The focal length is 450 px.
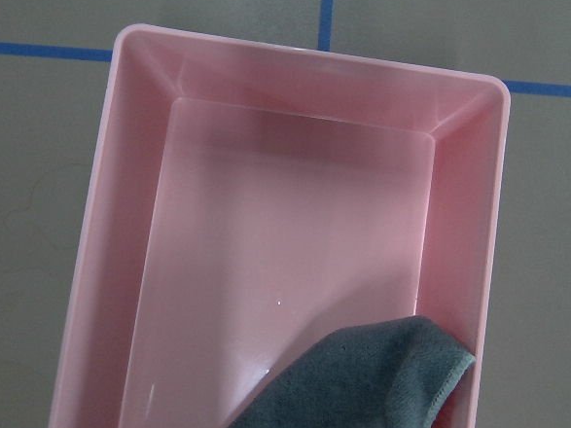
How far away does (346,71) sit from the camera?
29.4 centimetres

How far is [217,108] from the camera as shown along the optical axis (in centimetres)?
37.6

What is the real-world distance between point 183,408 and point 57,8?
1.144 ft

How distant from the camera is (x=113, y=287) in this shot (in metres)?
0.313

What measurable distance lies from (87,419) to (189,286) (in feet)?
0.380

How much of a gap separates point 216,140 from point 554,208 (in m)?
0.290

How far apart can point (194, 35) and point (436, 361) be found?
0.249 m

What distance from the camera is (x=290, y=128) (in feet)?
1.234

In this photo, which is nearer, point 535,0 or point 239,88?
point 239,88

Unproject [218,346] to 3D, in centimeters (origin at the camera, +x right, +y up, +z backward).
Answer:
(-5.4, -10.7, -36.3)

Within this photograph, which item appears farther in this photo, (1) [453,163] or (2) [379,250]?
(2) [379,250]

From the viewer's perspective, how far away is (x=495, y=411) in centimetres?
36.3

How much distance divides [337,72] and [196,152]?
0.454 feet

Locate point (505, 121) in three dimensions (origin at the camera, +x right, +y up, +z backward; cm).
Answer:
(13.6, 5.7, -27.6)

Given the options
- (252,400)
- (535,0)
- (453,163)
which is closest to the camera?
(453,163)

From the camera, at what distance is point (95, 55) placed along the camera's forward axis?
381 millimetres

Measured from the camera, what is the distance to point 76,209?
372 mm

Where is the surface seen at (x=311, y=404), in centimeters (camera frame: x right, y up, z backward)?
(1.9, -13.9, -32.8)

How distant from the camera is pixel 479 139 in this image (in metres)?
0.301

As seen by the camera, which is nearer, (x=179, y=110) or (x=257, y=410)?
(x=257, y=410)

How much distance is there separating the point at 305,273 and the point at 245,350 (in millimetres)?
79

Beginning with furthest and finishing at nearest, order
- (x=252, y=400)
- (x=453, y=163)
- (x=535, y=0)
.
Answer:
1. (x=535, y=0)
2. (x=252, y=400)
3. (x=453, y=163)

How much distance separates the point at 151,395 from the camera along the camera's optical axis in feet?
1.179
